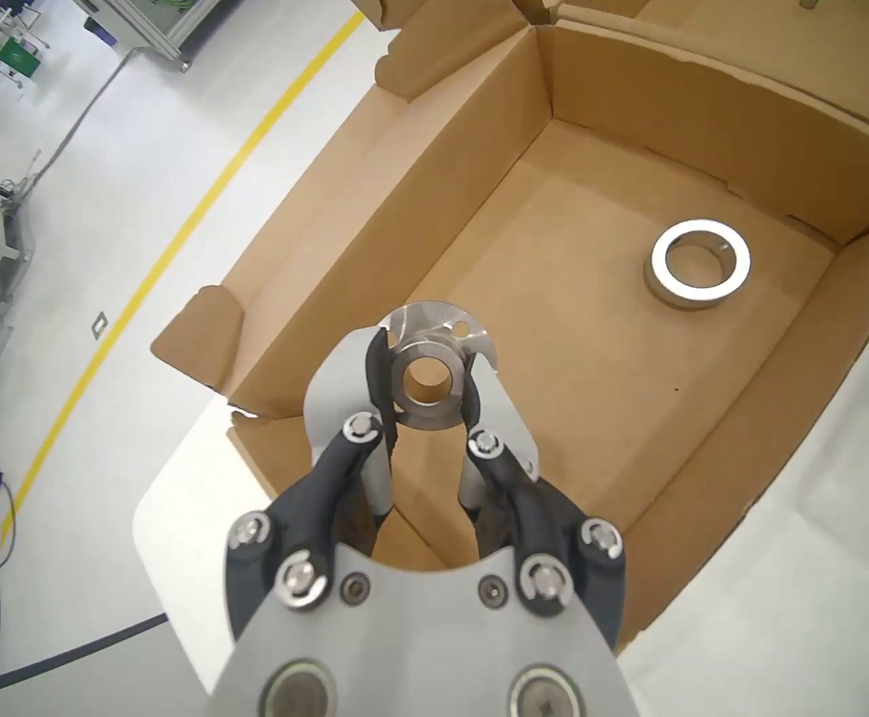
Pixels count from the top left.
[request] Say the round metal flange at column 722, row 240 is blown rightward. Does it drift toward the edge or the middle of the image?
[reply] the edge
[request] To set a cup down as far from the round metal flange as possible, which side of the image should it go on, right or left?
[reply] left
